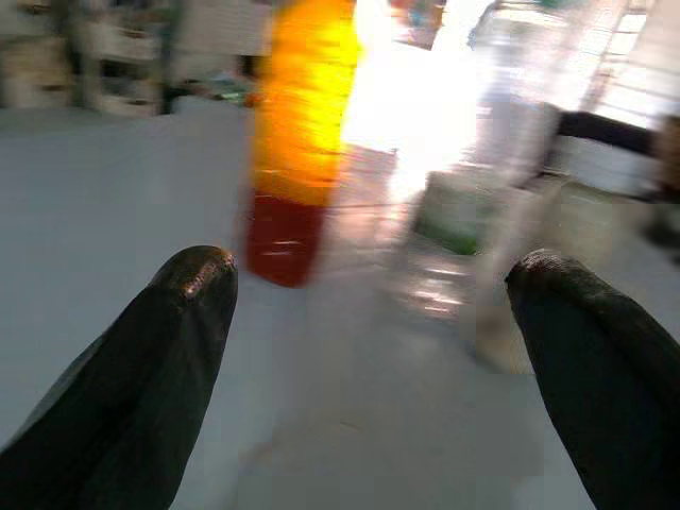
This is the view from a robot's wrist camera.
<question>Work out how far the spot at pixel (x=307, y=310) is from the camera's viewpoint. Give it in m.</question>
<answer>About 0.251 m from the camera.</answer>
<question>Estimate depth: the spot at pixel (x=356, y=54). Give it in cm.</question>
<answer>Somewhere near 20.0 cm.</answer>
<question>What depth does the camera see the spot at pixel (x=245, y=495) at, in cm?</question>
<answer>13.7 cm or so.</answer>
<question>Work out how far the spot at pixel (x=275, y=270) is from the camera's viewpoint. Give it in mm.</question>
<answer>Looks like 250 mm.</answer>
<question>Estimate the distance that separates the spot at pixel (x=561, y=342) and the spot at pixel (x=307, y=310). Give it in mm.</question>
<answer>Somewhere around 182 mm.</answer>
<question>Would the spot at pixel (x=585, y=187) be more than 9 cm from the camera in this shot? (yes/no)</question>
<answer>yes</answer>
